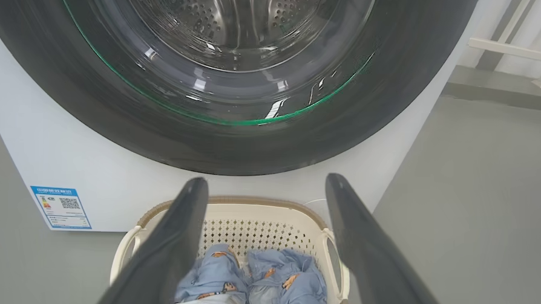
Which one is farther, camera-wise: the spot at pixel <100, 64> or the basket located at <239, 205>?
The basket located at <239, 205> sits farther back.
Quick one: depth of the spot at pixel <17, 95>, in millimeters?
346 millimeters.
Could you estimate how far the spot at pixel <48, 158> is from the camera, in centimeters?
Around 41.2 centimeters.
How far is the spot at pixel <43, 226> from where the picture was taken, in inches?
Its depth is about 21.2 inches.
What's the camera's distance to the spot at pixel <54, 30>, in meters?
Close to 0.287 meters.
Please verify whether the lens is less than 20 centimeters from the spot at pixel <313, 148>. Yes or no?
No
